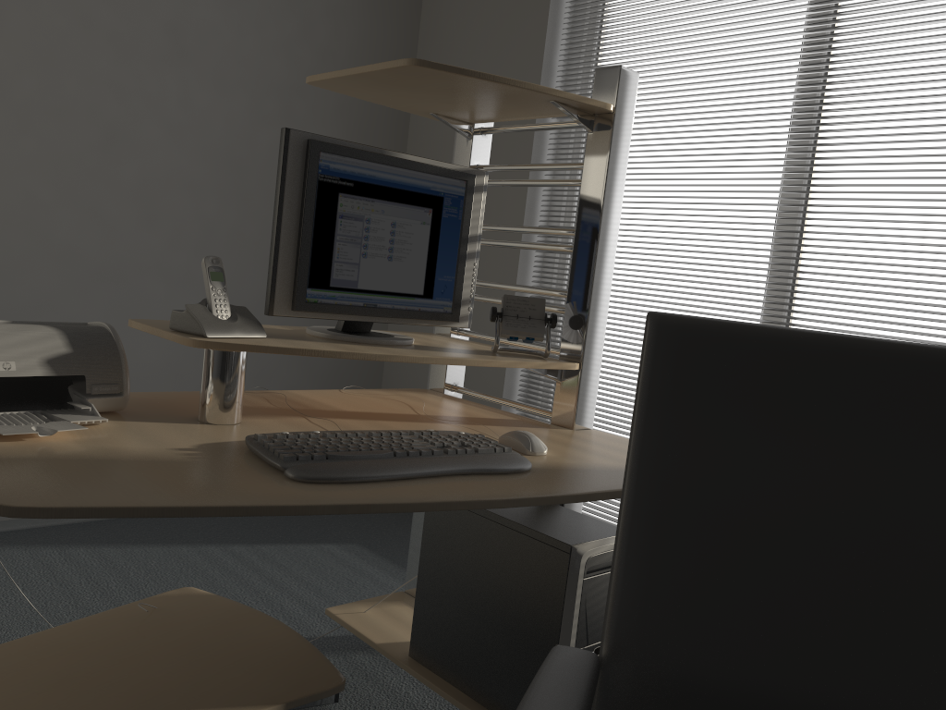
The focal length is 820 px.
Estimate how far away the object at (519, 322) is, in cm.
190.9
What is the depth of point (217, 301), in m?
1.543
